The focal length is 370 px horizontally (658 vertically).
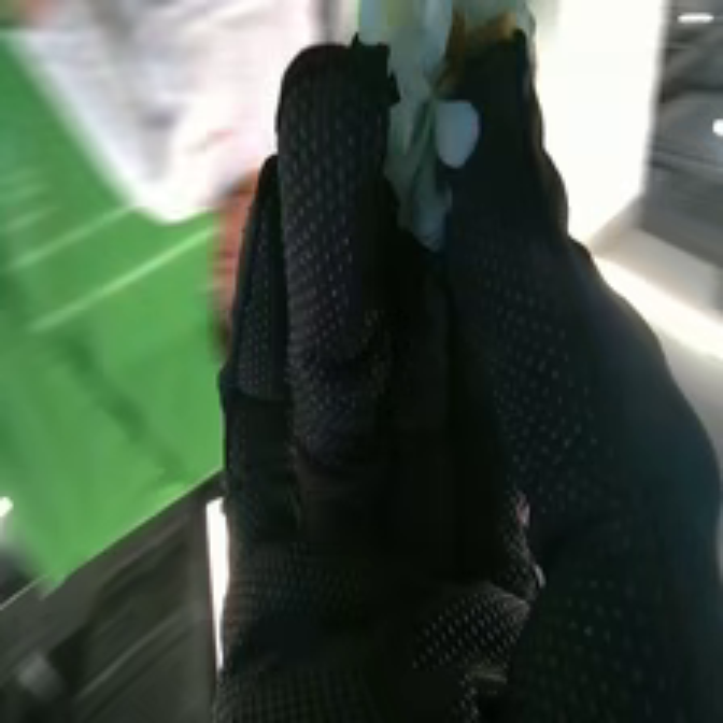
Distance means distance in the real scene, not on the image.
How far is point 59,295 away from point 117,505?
1.544 feet

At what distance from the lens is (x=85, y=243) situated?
3.622ft

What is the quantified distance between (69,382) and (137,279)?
27.8 centimetres

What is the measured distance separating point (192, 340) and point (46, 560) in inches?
25.22

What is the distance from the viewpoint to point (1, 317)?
3.425 feet

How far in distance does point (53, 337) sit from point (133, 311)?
21.9cm

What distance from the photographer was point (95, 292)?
1144 mm

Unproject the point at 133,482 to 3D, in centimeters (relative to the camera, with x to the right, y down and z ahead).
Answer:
(-85.4, 25.7, 133.7)

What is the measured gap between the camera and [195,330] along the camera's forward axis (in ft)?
4.36

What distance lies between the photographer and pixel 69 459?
121.3cm

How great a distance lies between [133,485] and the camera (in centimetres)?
134.1

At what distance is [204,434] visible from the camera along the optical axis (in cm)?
144.0

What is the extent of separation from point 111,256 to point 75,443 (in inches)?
15.22

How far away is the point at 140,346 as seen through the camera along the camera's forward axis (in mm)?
1246

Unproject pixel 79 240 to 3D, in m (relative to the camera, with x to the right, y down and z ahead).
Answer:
(-0.866, -0.202, 1.094)

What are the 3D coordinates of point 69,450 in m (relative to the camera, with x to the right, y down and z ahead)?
(-0.988, 0.172, 1.207)

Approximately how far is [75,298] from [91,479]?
37.5 cm

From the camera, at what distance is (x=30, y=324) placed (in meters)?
1.08
